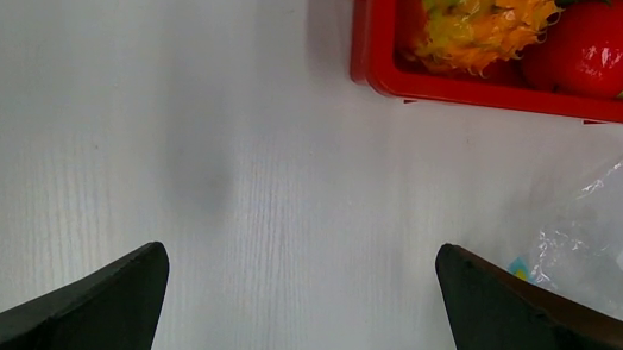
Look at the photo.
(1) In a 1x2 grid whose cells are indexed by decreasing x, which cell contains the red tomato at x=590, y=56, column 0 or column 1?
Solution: column 0
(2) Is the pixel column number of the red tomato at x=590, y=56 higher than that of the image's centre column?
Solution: yes
